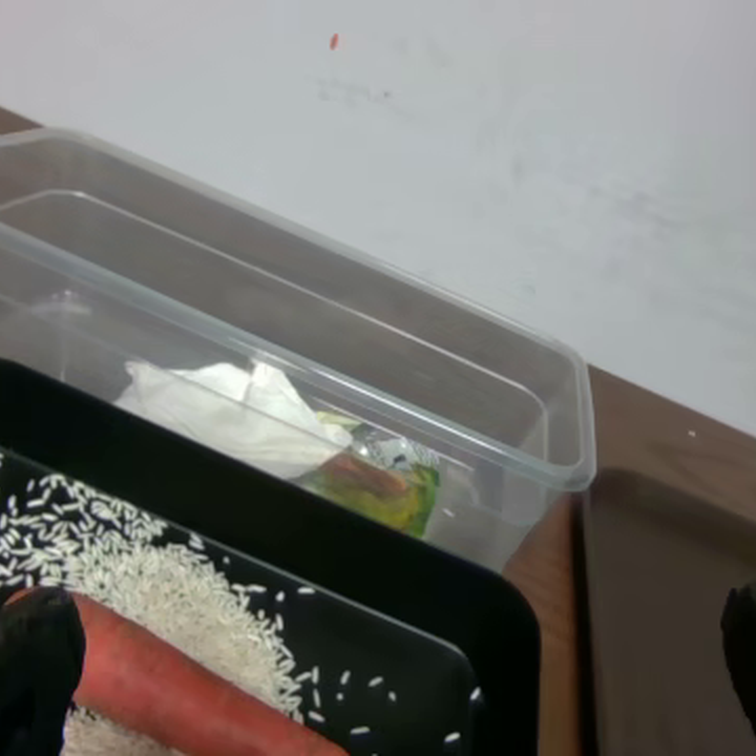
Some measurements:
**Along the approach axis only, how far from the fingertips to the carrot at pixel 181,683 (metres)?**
The carrot at pixel 181,683: 0.080 metres.

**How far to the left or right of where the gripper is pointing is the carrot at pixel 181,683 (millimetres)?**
70 millimetres left, more or less.

